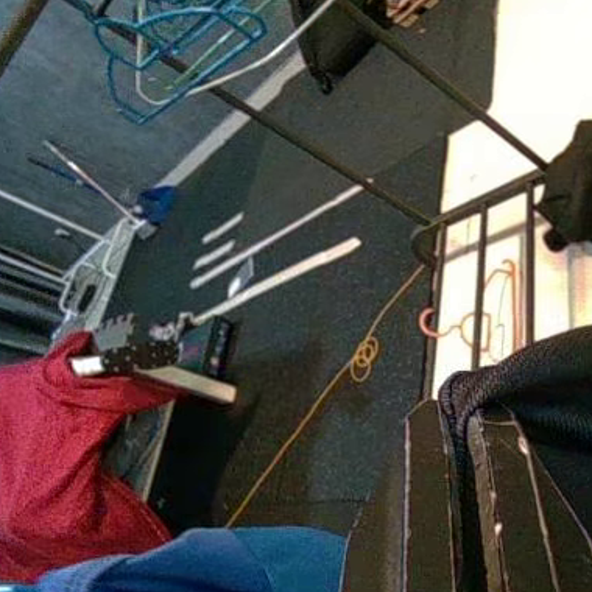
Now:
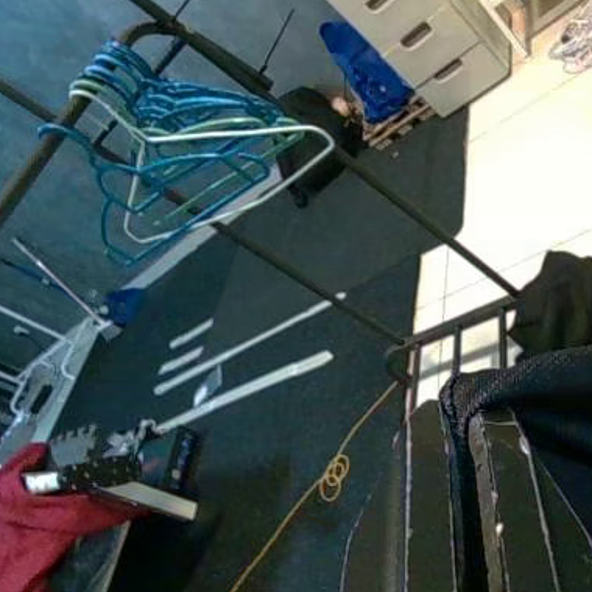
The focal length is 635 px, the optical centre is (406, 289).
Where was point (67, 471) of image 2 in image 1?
[109, 354]
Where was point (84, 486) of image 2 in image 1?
[126, 368]
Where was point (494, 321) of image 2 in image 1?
[522, 197]
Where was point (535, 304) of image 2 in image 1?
[564, 177]
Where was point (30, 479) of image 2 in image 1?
[76, 362]
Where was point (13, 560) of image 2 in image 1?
[68, 435]
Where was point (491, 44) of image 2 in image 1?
out of view
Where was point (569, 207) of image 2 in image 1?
out of view
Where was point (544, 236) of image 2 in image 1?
[578, 107]
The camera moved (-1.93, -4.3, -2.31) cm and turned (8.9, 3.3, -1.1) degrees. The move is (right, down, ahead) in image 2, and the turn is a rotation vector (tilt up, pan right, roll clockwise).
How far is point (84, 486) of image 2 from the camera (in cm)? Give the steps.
Match in image 1: (126, 368)
Lens distortion: small
With the camera's turn undone = (126, 368) rotated by (-8.9, -3.3, 1.1) degrees = (69, 469)
Disparity in y = 469 − 486 = -17 px
Pixels from centre = 469 − 289 = 180 px
Depth = (focal length × move down − pixels from centre × move ahead) ÷ disparity = (635 × (-4.3) − 180 × (-2.31)) ÷ (-17) = (-2730.5 − (-415.8)) ÷ (-17) = -2314.7 ÷ (-17) = 136.2 cm
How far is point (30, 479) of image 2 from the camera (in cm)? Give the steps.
Match in image 1: (76, 362)
Lens distortion: small
With the camera's turn undone = (76, 362) rotated by (-8.9, -3.3, 1.1) degrees = (14, 462)
Disparity in y = 462 − 479 = -17 px
Pixels from centre = 462 − 289 = 173 px
Depth = (focal length × move down − pixels from centre × move ahead) ÷ disparity = (635 × (-4.3) − 173 × (-2.31)) ÷ (-17) = (-2730.5 − (-399.63)) ÷ (-17) = -2330.87 ÷ (-17) = 137.1 cm
